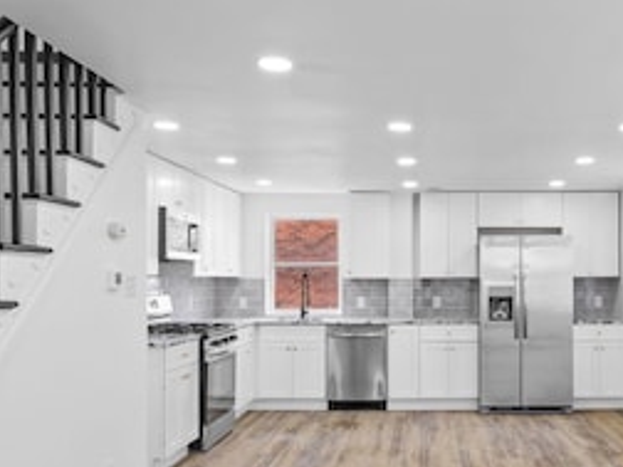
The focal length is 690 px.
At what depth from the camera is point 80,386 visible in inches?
131

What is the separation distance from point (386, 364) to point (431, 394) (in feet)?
1.88

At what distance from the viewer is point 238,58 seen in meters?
3.31

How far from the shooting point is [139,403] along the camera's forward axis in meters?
3.93

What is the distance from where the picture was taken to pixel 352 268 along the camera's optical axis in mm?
7681

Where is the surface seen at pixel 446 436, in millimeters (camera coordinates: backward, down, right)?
(-5894, 1817, 1219)

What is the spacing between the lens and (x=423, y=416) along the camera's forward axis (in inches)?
268

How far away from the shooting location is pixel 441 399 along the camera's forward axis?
23.4 ft

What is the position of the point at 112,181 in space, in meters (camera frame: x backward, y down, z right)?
(-3.73, -0.24, -0.94)

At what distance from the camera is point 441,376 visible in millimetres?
7120

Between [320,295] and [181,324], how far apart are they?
2180 mm

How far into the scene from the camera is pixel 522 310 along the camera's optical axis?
682cm

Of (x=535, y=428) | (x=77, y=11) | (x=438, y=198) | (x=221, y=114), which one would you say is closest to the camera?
(x=77, y=11)

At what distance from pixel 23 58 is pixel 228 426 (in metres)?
3.76

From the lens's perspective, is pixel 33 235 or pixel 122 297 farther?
pixel 122 297

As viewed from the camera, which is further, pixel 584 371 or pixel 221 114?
pixel 584 371

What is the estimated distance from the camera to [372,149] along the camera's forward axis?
17.3 ft

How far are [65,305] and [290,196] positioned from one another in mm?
4860

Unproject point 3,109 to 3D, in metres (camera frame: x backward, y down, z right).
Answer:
(-3.77, -0.58, -1.43)

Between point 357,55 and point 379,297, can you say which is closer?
point 357,55

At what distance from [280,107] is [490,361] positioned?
13.0 feet

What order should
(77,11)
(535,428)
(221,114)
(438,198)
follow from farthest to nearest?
(438,198) > (535,428) > (221,114) > (77,11)

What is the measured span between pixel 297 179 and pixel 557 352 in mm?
3168
